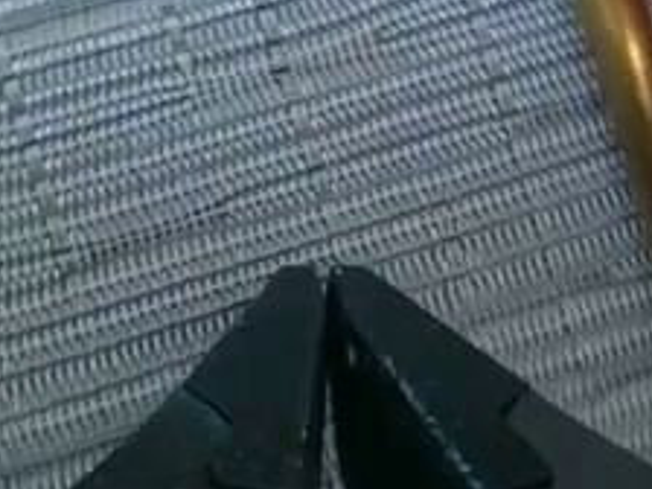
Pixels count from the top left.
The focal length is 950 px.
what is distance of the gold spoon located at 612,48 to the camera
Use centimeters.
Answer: About 11 centimeters.
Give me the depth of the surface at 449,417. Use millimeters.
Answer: 72 millimeters, roughly.
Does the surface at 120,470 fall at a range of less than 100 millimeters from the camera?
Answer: yes
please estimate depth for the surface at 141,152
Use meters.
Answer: I'd estimate 0.11 meters.
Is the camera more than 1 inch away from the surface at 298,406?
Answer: yes
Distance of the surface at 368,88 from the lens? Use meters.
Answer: 0.11 meters or so.
